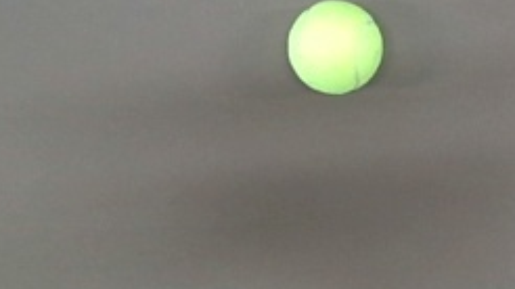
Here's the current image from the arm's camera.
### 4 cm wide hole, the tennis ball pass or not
No

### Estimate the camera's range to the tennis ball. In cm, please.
55.0

